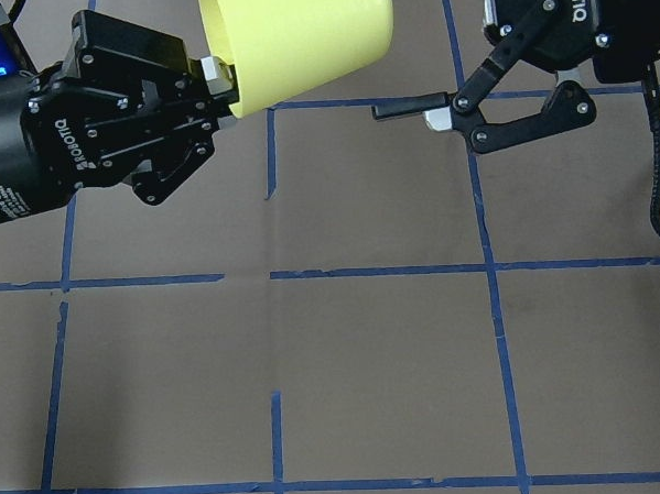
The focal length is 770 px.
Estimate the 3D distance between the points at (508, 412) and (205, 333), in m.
0.335
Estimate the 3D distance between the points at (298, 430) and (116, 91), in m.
0.497
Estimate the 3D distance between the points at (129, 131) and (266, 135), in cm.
56.7
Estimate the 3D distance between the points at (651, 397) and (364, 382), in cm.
29.7
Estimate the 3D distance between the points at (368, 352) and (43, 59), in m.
0.539
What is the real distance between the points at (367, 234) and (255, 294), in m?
0.151
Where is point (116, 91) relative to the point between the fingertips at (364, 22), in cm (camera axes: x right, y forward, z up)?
-12.7, -0.5, -3.7
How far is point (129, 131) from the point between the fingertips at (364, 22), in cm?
13.5
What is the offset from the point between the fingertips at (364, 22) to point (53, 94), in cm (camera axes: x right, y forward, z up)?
-15.6, -1.6, -4.1
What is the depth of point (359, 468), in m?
0.790
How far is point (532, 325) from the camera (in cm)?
84.2
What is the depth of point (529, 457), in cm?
78.3
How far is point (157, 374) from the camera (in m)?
0.839
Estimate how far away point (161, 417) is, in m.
0.824
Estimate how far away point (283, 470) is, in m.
0.793
